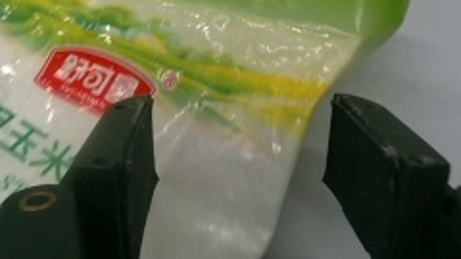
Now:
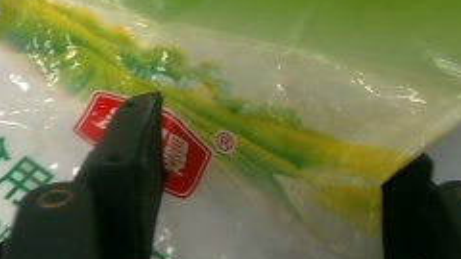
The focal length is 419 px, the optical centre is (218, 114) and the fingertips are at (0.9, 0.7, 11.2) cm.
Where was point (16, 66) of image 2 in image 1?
out of view
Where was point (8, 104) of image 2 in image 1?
out of view
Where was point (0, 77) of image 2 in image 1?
out of view
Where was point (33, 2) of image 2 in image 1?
out of view
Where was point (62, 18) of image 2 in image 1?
out of view
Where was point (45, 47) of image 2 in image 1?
[9, 15]
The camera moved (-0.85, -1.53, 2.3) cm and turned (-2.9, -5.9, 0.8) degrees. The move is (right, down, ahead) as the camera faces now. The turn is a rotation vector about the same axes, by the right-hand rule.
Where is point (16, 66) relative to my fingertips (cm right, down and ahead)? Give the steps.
Match in image 1: out of view, so can't triangulate
Estimated depth ≈ 12.5 cm
Right of the camera = (x − centre x) × depth ÷ focal length = (16 − 218) × 12.5 ÷ 419 = -6.0 cm
Down from the camera = (y − centre y) × depth ÷ focal length = (66 − 114) × 12.5 ÷ 419 = -1.4 cm
Offset = (right, down, depth) − fingertips = (-6.0, -1.4, 12.5) − (0.9, 0.7, 11.2) = (-6.9, -2.1, 1.3) cm
Would closing now pinch that exact spot? no
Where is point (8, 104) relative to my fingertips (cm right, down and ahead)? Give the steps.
Match in image 1: out of view, so can't triangulate
Estimated depth ≈ 11.7 cm
Right of the camera = (x − centre x) × depth ÷ focal length = (8 − 218) × 11.7 ÷ 419 = -5.9 cm
Down from the camera = (y − centre y) × depth ÷ focal length = (104 − 114) × 11.7 ÷ 419 = -0.3 cm
Offset = (right, down, depth) − fingertips = (-5.9, -0.3, 11.7) − (0.9, 0.7, 11.2) = (-6.8, -1.0, 0.5) cm
Would closing now pinch that exact spot? no
